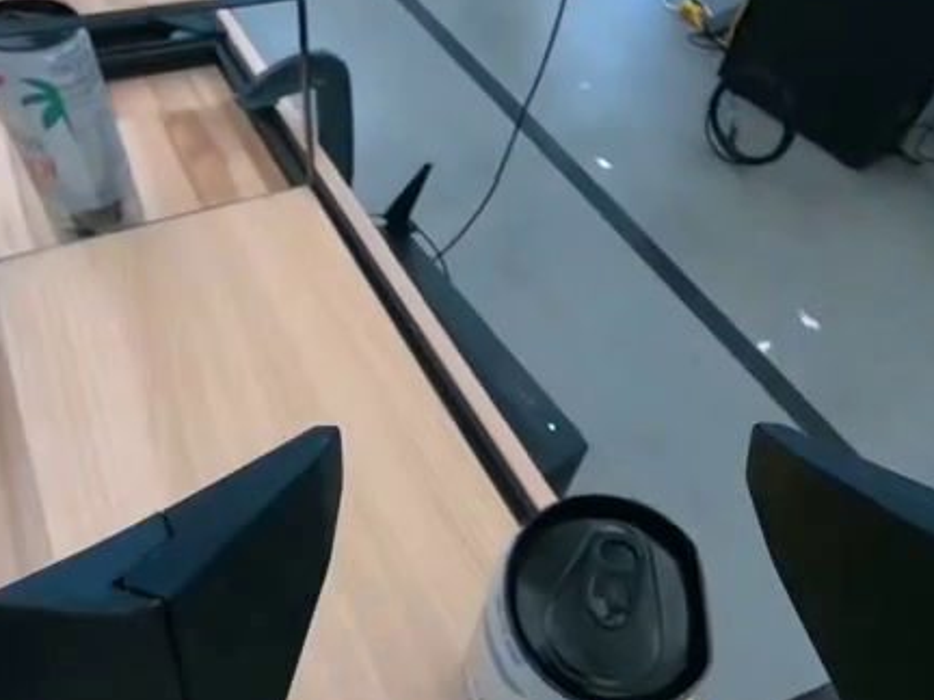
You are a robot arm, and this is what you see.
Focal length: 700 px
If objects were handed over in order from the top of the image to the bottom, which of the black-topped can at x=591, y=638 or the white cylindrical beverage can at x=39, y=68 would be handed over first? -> the white cylindrical beverage can
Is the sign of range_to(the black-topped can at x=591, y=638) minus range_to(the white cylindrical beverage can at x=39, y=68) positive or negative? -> negative
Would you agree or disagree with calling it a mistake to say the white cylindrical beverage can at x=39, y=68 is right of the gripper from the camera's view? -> agree
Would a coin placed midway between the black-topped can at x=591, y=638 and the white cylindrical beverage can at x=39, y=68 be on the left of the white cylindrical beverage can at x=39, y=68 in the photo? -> no
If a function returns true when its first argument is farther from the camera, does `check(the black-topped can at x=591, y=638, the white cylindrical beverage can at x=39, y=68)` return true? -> no
